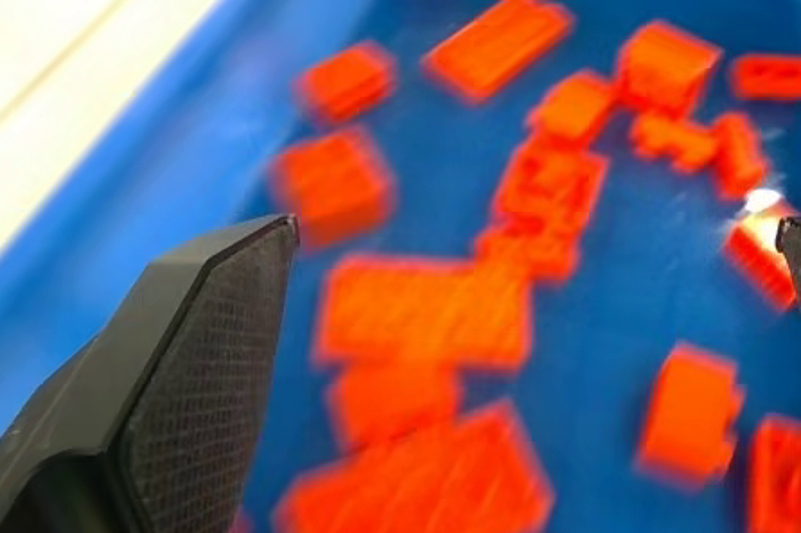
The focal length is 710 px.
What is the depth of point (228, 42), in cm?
22.0
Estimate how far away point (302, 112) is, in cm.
26.7
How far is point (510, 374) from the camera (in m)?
0.209
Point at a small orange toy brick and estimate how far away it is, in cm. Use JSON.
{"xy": [343, 85], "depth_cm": 26.7}
